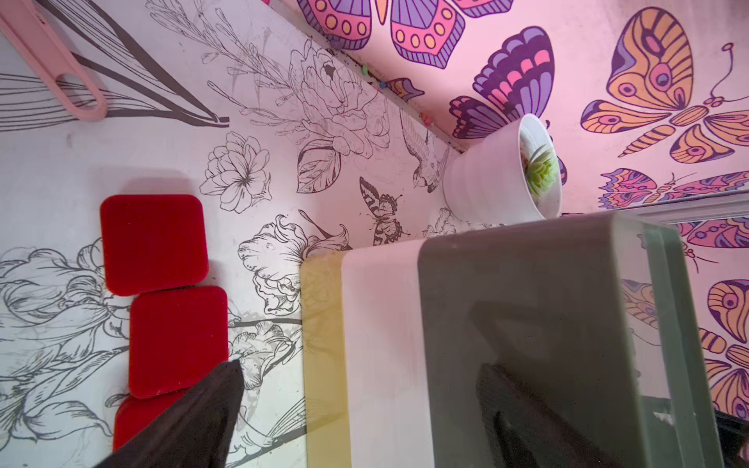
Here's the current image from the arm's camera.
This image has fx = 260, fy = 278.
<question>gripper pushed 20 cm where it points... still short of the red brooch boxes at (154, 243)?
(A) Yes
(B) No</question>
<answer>B</answer>
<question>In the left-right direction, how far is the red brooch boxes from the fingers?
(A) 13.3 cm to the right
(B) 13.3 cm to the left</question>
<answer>B</answer>
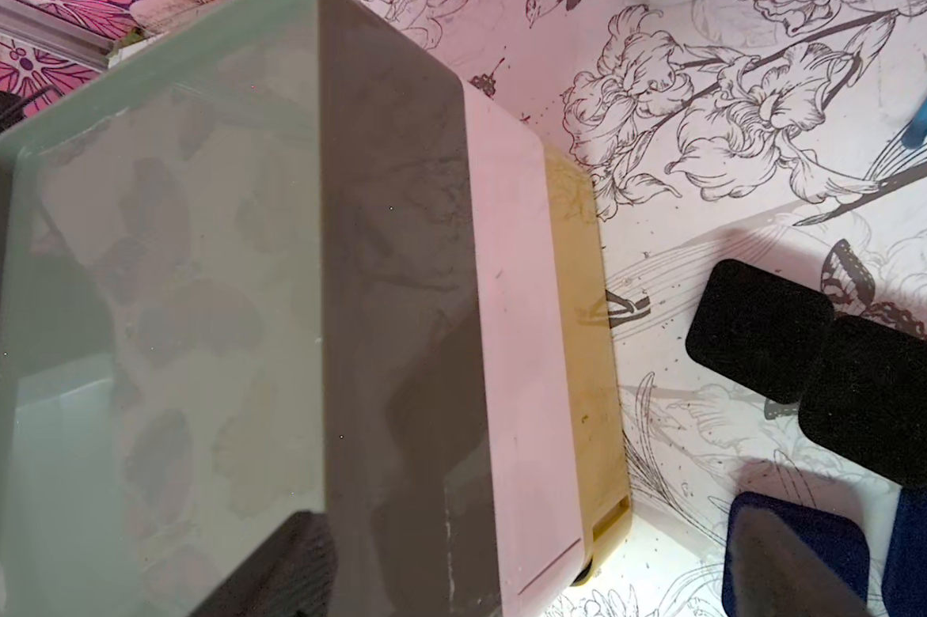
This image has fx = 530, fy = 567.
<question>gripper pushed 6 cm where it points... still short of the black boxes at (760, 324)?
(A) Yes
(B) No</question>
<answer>A</answer>
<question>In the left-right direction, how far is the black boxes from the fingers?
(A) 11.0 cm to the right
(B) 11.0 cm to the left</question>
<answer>A</answer>
